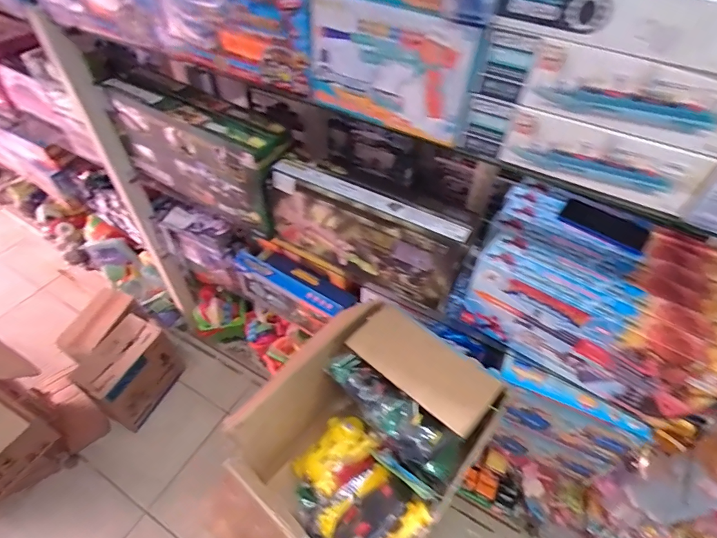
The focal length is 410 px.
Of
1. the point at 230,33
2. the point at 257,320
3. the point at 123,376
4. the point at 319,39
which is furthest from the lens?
the point at 257,320

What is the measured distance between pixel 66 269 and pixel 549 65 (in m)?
2.136

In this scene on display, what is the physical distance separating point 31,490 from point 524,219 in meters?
1.747

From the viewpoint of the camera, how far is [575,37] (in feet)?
1.498

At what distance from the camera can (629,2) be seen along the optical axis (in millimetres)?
411

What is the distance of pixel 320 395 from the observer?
85.5 cm

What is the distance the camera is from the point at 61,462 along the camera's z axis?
141.3 centimetres

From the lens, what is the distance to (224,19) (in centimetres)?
66.2

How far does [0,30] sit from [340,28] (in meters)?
1.366

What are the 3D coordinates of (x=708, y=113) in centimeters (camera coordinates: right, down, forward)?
(37.0, -16.5, 43.5)

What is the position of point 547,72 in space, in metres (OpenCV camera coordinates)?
(0.224, -0.232, 0.486)

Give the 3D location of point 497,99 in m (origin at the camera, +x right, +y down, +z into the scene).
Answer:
(0.181, -0.221, 0.534)

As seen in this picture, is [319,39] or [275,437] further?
[275,437]

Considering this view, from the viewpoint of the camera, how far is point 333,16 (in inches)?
21.95

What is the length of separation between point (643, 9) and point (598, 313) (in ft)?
1.407

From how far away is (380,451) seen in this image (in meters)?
0.775

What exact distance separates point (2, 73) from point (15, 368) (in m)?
0.919

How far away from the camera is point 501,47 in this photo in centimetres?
49.0

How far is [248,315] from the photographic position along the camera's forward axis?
1.622 meters

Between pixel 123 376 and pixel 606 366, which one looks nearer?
pixel 606 366

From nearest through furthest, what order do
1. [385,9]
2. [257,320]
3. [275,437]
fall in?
[385,9] < [275,437] < [257,320]

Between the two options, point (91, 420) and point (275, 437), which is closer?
point (275, 437)

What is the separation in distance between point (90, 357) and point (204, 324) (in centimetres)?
38.3
